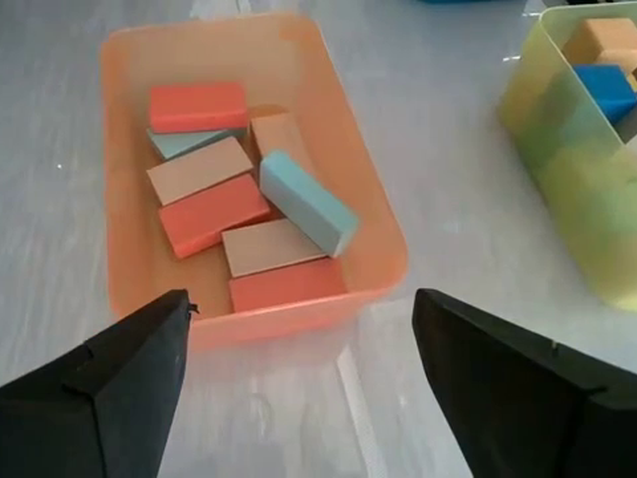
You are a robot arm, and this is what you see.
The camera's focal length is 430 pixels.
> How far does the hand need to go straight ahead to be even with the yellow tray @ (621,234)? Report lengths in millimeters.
approx. 114 mm
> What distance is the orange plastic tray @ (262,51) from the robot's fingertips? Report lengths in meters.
approx. 0.214 m
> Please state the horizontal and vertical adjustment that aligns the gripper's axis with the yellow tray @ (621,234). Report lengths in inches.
right by 7.1 in and down by 0.8 in
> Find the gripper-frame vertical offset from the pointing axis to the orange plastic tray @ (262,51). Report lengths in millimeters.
up by 71 mm
